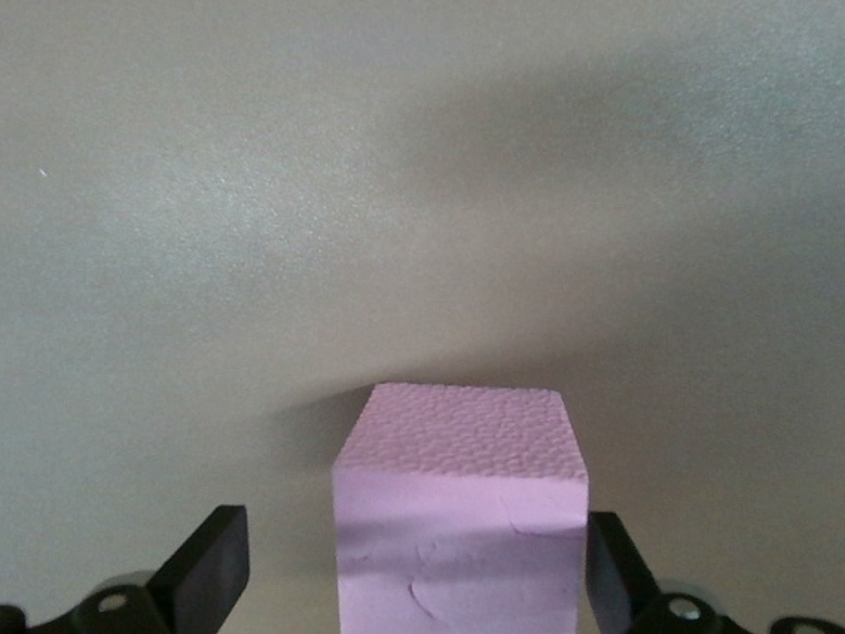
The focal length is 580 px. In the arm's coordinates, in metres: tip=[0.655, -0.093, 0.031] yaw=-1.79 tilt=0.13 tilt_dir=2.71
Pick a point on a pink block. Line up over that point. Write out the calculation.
Pink block: pixel (460, 481)
Where the gripper would land: (417, 541)
Offset right in the picture ≈ 0.013 m
Offset up in the picture ≈ 0.032 m
Picture right, in the arm's axes = (cos(yaw), sin(yaw)) = (cos(-1.79), sin(-1.79)) = (-0.217, -0.976)
Picture up, in the arm's axes = (-sin(yaw), cos(yaw)) = (0.976, -0.217)
Move = offset right · picture right + offset up · picture up = 0.013 · (-0.217, -0.976) + 0.032 · (0.976, -0.217) = (0.028, -0.020) m
New position = tip + move = (0.655, -0.093) + (0.028, -0.020) = (0.683, -0.113) m
Length of the move = √(0.028² + (-0.020)²) = 0.034 m
Lined up to begin with (within 0.02 m)? 0.034 ≥ 0.02, so no
